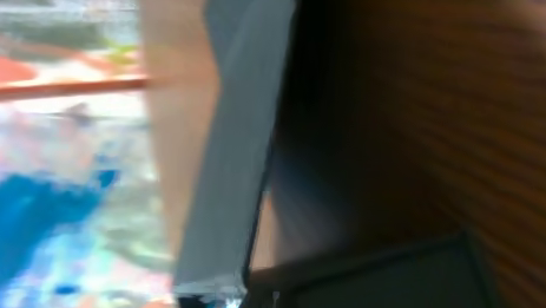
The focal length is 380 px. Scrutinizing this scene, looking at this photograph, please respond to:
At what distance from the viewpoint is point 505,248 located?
11.4 cm

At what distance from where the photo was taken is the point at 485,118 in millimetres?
115

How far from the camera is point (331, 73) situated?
0.604 feet

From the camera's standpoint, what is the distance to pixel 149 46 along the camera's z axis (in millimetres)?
675

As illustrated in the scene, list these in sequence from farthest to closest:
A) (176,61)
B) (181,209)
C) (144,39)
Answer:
1. (144,39)
2. (181,209)
3. (176,61)

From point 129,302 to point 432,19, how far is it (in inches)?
46.16

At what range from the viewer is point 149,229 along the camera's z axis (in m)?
1.019

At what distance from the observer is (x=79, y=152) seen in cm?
86.3

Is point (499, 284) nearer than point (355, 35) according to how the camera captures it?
Yes

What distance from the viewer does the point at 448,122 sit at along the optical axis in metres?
0.127

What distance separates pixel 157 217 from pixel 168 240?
111mm

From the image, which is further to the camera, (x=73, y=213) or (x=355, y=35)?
(x=73, y=213)

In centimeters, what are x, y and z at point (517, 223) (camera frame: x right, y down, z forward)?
(7.1, 2.0, 11.0)

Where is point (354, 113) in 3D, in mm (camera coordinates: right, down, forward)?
(36, -18, 172)

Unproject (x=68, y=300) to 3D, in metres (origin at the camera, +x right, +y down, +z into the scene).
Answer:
(-0.552, 0.395, 1.000)

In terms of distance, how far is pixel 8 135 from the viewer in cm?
78.8

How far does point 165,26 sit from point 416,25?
17.70 inches

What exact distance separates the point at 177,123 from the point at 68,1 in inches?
15.67

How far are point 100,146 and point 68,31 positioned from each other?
25.5 cm

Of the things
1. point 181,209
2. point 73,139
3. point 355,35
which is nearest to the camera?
point 355,35

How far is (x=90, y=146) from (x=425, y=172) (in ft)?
2.852

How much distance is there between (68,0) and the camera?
2.425 feet

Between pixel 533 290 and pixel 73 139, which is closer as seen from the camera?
pixel 533 290
